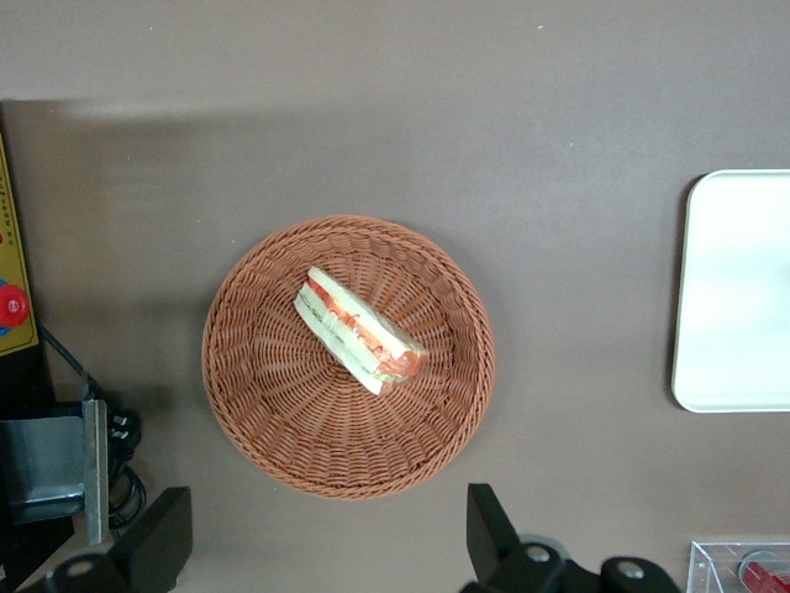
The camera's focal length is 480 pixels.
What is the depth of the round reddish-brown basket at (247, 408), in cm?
48.3
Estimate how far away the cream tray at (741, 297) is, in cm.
53.7
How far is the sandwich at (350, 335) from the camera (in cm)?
43.3
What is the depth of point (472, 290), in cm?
47.1
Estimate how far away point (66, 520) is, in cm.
55.4
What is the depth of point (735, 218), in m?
0.515
